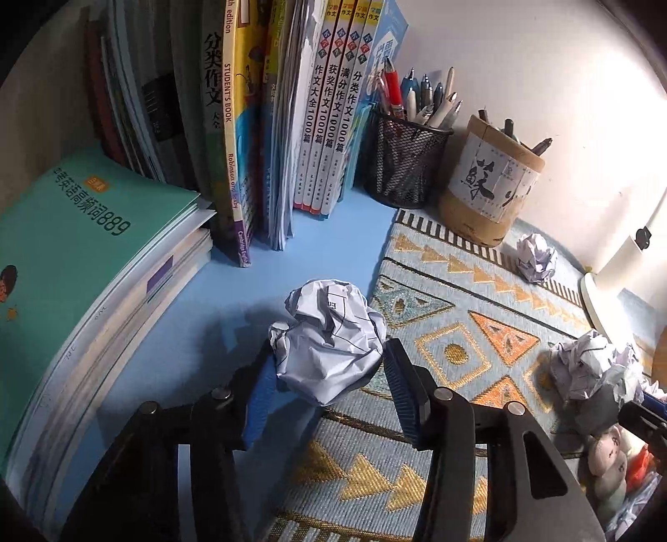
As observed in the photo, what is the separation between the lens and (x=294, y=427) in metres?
0.114

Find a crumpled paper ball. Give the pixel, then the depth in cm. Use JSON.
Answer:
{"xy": [331, 340], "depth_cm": 10.3}

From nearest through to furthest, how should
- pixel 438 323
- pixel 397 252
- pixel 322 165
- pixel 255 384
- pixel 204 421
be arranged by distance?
pixel 204 421 < pixel 255 384 < pixel 438 323 < pixel 322 165 < pixel 397 252

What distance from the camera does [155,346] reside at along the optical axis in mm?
129

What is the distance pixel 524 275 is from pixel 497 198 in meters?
0.092

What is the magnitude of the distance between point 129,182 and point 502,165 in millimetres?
309

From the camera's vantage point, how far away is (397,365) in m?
0.094

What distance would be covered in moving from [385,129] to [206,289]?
21.9cm

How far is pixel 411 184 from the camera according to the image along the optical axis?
0.823 feet

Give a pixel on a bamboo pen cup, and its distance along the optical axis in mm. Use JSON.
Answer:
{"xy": [492, 179], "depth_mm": 193}

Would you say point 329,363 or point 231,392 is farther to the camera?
point 329,363

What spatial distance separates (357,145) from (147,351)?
24.5cm

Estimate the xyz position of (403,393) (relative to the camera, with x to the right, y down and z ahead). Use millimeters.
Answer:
(26, 42, 84)

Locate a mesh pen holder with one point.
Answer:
(402, 160)

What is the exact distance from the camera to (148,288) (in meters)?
0.121

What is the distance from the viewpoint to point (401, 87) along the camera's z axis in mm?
196

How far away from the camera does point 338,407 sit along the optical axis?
0.124 meters

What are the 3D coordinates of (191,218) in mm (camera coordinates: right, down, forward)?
(-83, -36, 134)

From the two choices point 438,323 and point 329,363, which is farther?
point 438,323

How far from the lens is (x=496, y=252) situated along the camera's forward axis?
0.799 ft
